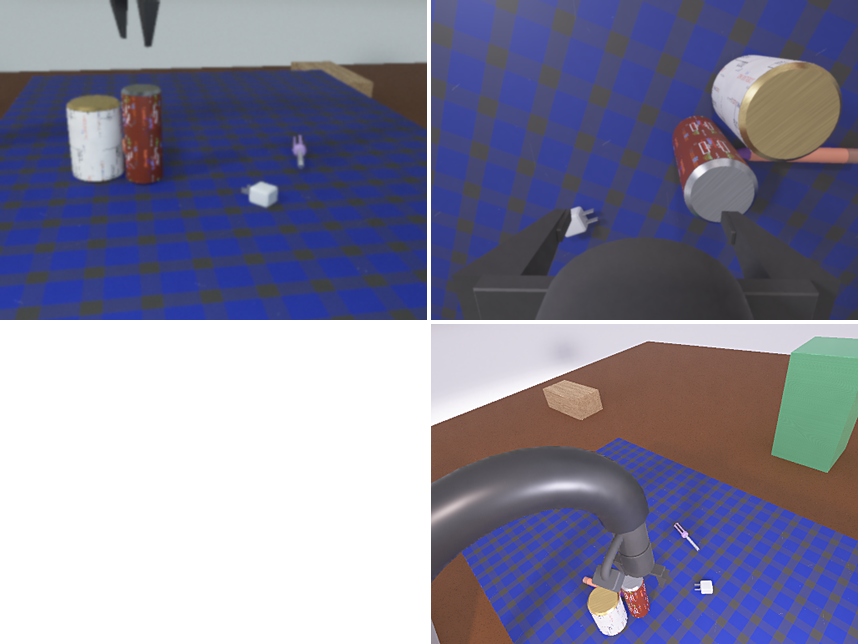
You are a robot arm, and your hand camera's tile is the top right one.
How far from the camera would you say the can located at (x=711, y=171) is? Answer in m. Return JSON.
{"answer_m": 0.203}

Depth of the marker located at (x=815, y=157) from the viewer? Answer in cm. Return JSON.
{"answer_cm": 32.3}

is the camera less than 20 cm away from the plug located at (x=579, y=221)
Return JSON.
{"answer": false}

